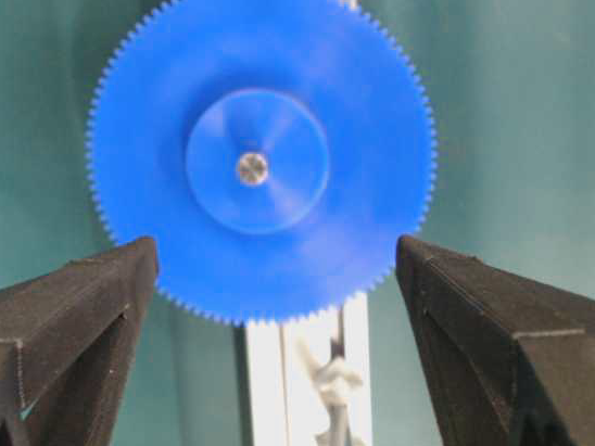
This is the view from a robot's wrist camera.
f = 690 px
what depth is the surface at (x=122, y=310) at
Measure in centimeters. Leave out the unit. 13.9
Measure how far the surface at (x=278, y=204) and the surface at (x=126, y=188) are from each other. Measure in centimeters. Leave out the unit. 6.9
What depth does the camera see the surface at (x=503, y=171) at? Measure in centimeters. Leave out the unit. 34.8
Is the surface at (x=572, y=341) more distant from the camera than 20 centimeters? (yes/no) No
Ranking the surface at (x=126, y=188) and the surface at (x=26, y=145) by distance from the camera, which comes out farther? surface at (x=26, y=145)
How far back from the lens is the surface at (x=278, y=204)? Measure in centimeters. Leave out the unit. 29.6
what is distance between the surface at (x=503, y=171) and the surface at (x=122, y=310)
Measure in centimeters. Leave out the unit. 25.5
